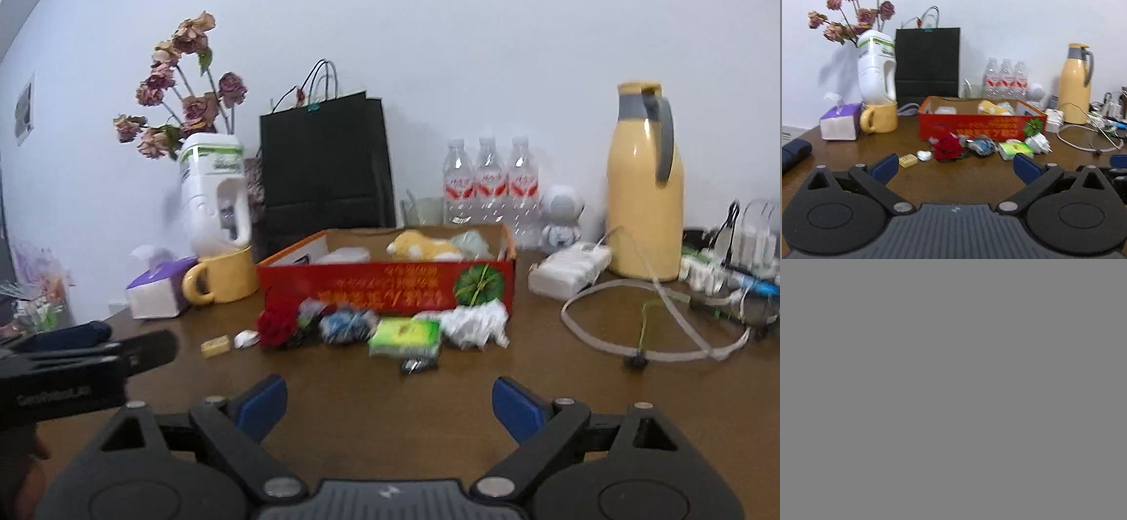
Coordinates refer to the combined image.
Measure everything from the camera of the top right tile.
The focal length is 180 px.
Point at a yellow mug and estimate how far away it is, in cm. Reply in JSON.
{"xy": [879, 117], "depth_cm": 45.1}
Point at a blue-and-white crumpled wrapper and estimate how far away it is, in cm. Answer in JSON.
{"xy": [982, 145], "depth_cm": 35.8}
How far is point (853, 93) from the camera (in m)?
0.748
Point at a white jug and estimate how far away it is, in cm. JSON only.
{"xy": [876, 69], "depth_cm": 42.9}
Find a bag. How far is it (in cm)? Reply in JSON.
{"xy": [927, 61], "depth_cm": 63.2}
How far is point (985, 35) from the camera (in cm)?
71.4
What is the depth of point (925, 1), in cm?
66.9
